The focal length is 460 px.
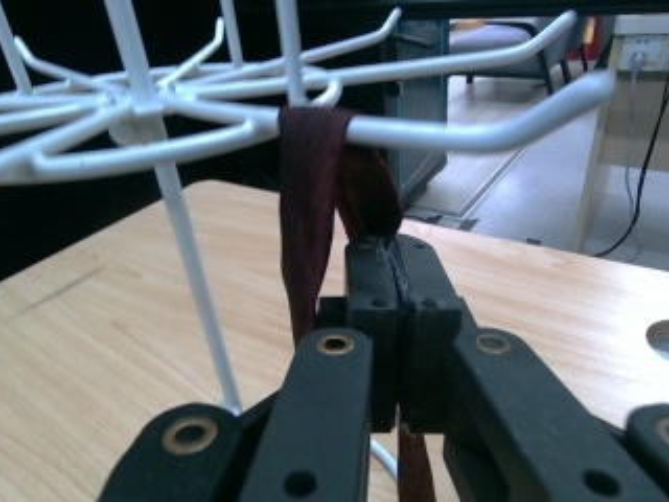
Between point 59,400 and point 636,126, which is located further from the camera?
point 636,126

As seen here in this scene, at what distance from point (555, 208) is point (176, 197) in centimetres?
191.2

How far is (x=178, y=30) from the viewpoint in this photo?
114.0 centimetres

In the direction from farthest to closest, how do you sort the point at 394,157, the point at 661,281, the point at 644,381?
1. the point at 394,157
2. the point at 661,281
3. the point at 644,381

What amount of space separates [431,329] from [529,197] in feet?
6.578

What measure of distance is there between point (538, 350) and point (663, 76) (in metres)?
1.185

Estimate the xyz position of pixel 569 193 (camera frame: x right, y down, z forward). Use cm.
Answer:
(99.4, -24.3, 187.8)

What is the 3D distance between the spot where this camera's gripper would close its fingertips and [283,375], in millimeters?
210

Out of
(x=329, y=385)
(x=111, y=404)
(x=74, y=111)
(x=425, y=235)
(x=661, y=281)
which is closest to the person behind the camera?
(x=329, y=385)

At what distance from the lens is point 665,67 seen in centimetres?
109.6

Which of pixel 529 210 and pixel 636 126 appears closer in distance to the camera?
pixel 636 126

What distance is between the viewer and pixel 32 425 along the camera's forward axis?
0.291m

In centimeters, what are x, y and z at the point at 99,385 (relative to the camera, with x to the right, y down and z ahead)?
(-16.0, 9.2, 31.4)

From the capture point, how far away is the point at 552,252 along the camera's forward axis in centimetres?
38.9

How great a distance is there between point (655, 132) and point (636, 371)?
118.8 cm

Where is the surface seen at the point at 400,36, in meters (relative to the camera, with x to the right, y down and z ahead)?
(0.192, -0.621, 1.306)

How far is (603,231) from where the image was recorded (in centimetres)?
161.1

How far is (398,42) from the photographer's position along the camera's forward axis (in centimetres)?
139.0

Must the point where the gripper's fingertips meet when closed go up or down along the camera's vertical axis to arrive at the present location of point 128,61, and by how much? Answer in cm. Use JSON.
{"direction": "up", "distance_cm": 5.2}

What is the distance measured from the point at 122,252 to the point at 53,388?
0.603 feet

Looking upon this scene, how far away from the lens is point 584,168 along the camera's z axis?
2.068 meters

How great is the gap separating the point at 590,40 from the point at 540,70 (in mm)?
961

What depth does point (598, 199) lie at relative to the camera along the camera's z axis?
1503mm

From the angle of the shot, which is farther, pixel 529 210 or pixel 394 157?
pixel 529 210

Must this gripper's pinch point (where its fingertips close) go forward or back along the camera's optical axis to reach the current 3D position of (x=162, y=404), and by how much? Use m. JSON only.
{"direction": "forward", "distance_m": 0.181}

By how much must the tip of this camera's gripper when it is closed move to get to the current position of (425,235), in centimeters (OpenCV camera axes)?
(7.5, -2.2, 32.3)

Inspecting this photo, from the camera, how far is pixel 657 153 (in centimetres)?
120.8
